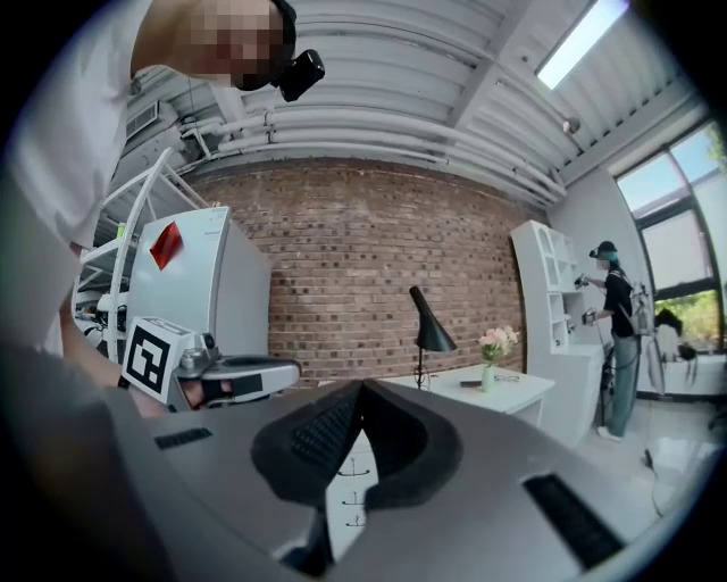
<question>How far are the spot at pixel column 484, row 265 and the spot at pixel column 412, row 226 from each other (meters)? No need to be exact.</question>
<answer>0.7 metres</answer>
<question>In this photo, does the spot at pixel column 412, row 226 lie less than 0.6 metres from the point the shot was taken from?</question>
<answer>nope</answer>
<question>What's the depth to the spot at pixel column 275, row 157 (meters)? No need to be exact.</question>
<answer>1.2 metres</answer>
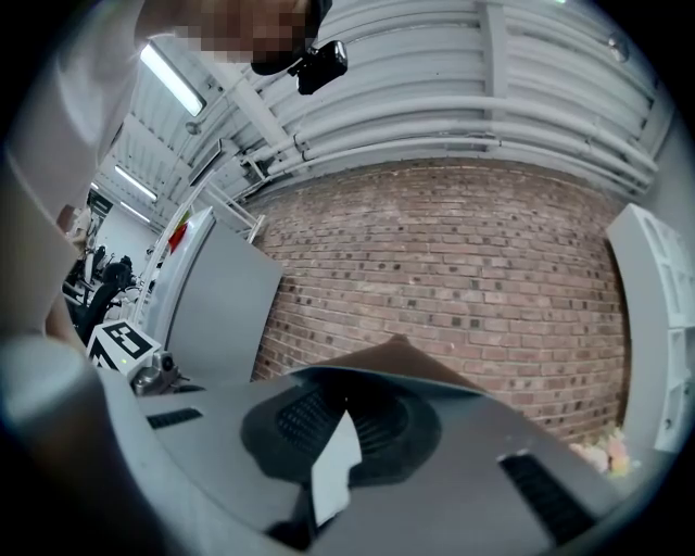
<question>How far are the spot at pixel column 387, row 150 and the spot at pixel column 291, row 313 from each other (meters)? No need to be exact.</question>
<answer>1.5 metres</answer>
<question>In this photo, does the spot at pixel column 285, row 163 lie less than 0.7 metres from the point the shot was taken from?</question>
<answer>nope</answer>
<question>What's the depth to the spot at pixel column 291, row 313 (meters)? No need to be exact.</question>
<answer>0.9 metres</answer>
